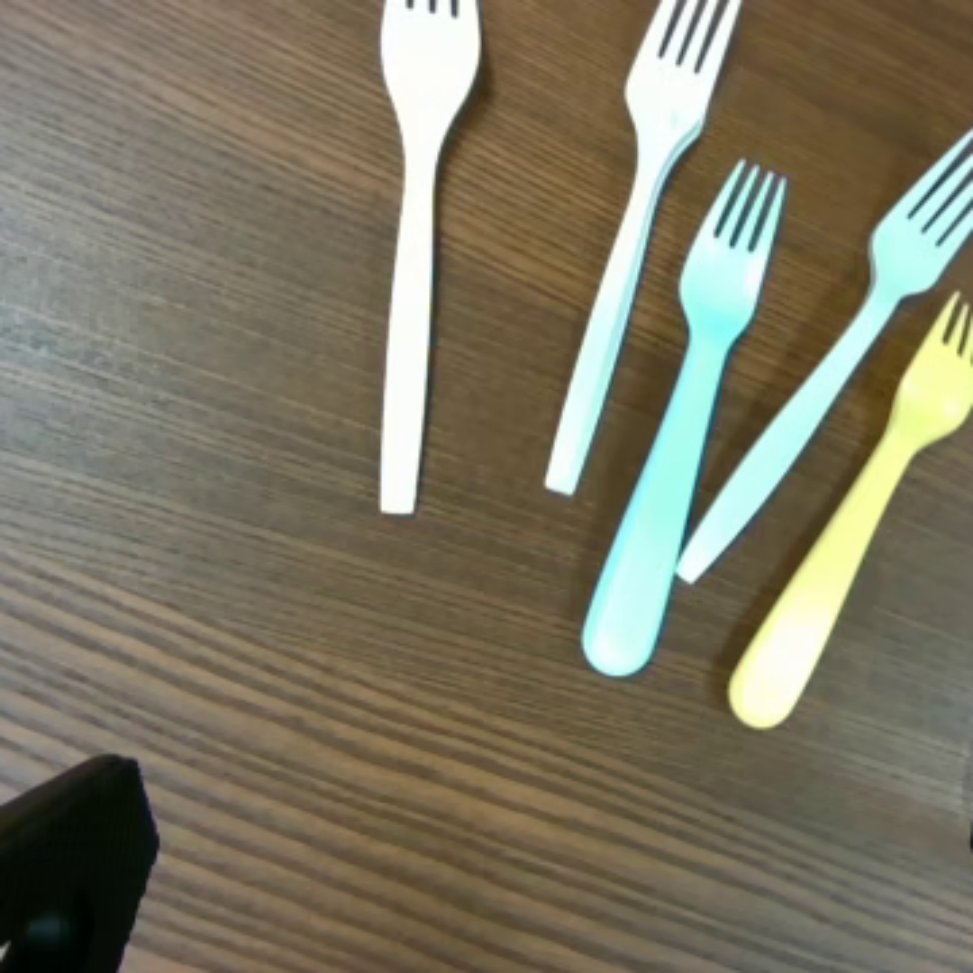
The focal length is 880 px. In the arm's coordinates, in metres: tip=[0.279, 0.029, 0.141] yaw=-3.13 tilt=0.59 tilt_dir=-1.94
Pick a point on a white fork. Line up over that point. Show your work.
White fork: at (428, 44)
Spot straight below the gripper: (431, 650)
Offset right in the picture ≈ -0.007 m
Offset up in the picture ≈ 0.170 m
Picture right, in the arm's axes = (cos(yaw), sin(yaw)) = (cos(-3.13), sin(-3.13)) = (-1.000, -0.012)
Picture up, in the arm's axes = (-sin(yaw), cos(yaw)) = (0.012, -1.000)
Move = offset right * picture right + offset up * picture up = -0.007 * (-1.000, -0.012) + 0.170 * (0.012, -1.000) = (0.009, -0.170) m
Goal = tip + move = (0.279, 0.029) + (0.009, -0.170) = (0.288, -0.141) m
Distance to move = sqrt(0.009^2 + (-0.170)^2) = 0.170 m
Lined up to begin with (within 0.02 m)? 0.170 >= 0.02, so no
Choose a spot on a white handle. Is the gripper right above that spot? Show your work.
White handle: at (604, 339)
Spot straight below the gripper: (431, 650)
Offset right in the picture ≈ 0.048 m
Offset up in the picture ≈ 0.091 m
Picture right, in the arm's axes = (cos(yaw), sin(yaw)) = (cos(-3.13), sin(-3.13)) = (-1.000, -0.012)
Picture up, in the arm's axes = (-sin(yaw), cos(yaw)) = (0.012, -1.000)
Move = offset right * picture right + offset up * picture up = 0.048 * (-1.000, -0.012) + 0.091 * (0.012, -1.000) = (-0.047, -0.092) m
Goal = tip + move = (0.279, 0.029) + (-0.047, -0.092) = (0.232, -0.063) m
Distance to move = sqrt((-0.047)^2 + (-0.092)^2) = 0.103 m
Lined up (within 0.02 m)? 0.103 >= 0.02, so no
